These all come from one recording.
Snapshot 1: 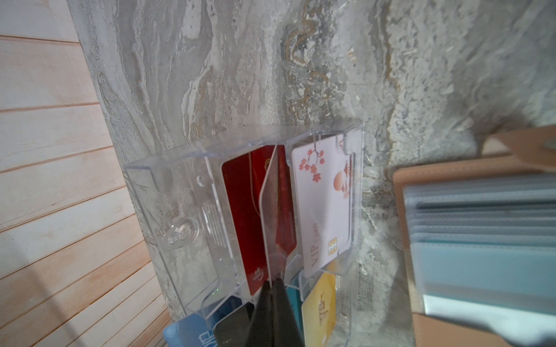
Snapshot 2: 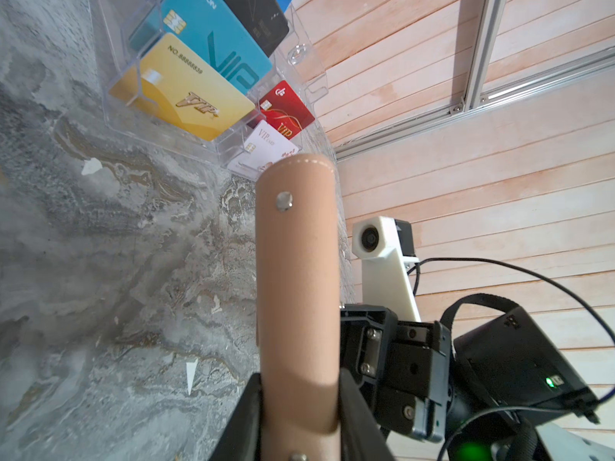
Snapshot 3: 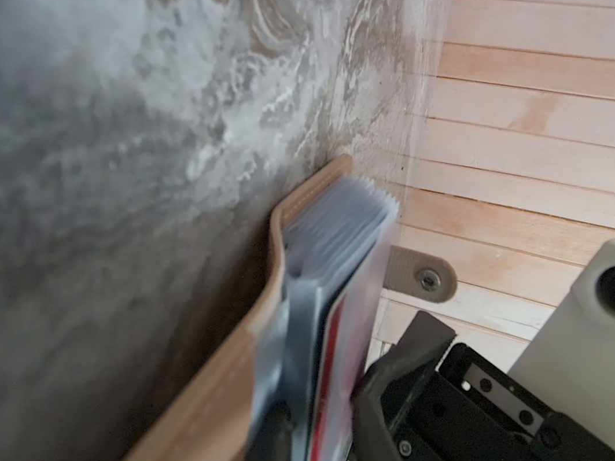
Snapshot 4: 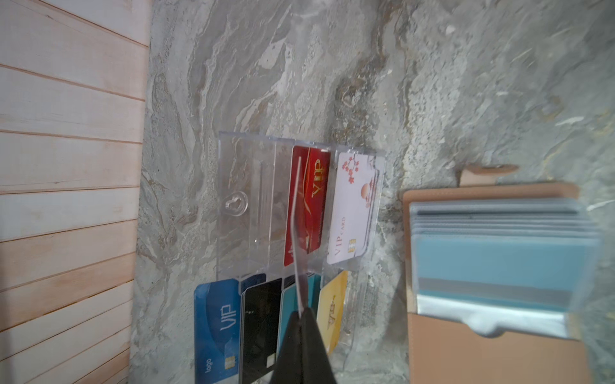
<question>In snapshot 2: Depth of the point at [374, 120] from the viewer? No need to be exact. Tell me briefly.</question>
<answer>About 77 cm.</answer>
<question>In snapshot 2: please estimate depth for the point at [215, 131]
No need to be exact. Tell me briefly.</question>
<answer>Somewhere near 22 cm.</answer>
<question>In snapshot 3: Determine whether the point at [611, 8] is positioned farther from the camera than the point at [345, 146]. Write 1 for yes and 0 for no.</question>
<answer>1</answer>
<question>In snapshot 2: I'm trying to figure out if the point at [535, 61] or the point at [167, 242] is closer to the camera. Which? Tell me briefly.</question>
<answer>The point at [167, 242] sits closer.</answer>
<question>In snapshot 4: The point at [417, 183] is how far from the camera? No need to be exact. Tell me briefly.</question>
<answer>19 cm from the camera.</answer>
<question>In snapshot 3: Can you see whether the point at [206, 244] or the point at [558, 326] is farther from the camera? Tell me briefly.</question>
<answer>Probably the point at [558, 326].</answer>
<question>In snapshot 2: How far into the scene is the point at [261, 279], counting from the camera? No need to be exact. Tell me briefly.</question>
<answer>The depth is 8 cm.</answer>
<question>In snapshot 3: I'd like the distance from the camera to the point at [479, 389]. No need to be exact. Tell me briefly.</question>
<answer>That's 20 cm.</answer>
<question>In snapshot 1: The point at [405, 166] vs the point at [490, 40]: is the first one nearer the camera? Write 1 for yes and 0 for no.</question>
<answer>0</answer>
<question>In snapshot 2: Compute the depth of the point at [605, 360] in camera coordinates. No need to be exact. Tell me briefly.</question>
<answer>About 55 cm from the camera.</answer>
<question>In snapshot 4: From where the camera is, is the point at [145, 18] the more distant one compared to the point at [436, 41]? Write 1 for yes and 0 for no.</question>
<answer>1</answer>
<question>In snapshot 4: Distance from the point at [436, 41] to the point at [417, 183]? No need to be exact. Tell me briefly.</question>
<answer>Close to 10 cm.</answer>
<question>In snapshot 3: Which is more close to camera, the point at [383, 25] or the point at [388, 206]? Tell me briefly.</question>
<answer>That's the point at [388, 206].</answer>
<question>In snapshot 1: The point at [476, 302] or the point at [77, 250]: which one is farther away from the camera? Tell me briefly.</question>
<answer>The point at [77, 250] sits farther back.</answer>
